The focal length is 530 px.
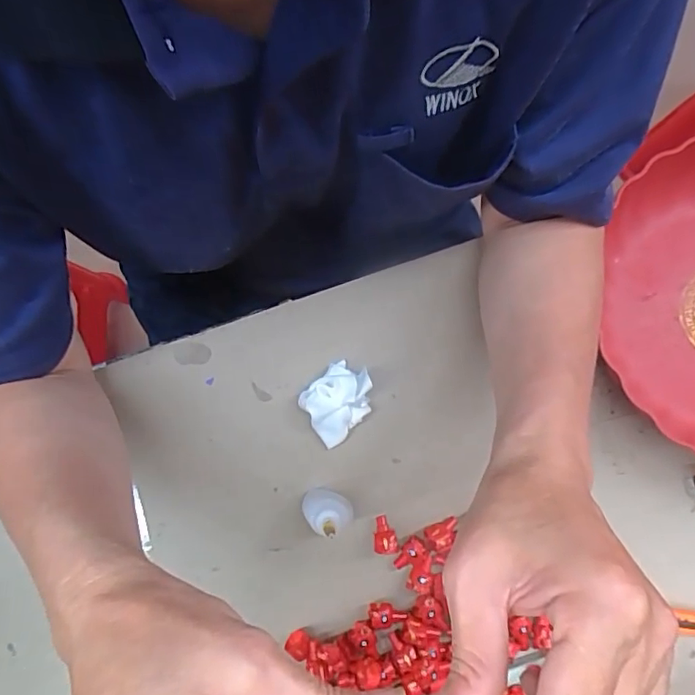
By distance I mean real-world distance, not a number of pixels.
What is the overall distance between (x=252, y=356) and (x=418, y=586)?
0.20 metres

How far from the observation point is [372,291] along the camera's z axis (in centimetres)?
41.4

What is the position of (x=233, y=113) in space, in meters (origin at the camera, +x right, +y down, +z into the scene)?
(-0.050, -0.101, 0.228)

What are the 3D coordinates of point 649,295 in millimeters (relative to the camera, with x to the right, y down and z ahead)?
(234, -41, 409)

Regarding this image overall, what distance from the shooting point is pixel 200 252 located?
332 mm

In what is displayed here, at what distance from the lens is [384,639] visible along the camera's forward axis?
1.193 feet

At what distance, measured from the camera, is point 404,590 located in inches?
14.82

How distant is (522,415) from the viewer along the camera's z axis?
23.9 cm

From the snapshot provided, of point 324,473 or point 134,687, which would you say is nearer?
point 134,687

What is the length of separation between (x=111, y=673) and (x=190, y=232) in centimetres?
22.0

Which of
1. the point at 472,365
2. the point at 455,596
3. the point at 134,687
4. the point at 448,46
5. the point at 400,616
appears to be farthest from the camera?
the point at 472,365

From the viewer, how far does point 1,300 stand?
0.27m

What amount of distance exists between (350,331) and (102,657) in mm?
278

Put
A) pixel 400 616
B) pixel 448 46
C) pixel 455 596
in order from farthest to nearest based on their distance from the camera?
1. pixel 400 616
2. pixel 448 46
3. pixel 455 596

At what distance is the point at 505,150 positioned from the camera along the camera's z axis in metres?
0.28

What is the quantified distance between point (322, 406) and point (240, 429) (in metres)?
0.07

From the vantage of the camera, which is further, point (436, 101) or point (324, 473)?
point (324, 473)

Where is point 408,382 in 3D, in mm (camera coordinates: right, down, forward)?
(47, 27, 401)

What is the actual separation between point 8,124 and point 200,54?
0.10 meters

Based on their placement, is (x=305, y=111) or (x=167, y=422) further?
(x=167, y=422)

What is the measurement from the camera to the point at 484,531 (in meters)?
0.19

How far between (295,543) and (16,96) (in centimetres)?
31.0

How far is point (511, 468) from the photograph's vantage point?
21.5cm
